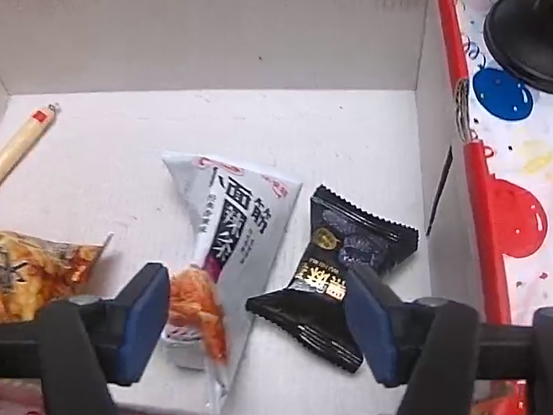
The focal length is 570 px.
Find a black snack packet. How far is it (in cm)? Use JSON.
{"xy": [345, 236], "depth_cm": 25.3}
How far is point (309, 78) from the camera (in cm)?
34.1
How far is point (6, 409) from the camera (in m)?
0.242
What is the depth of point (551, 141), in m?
0.308
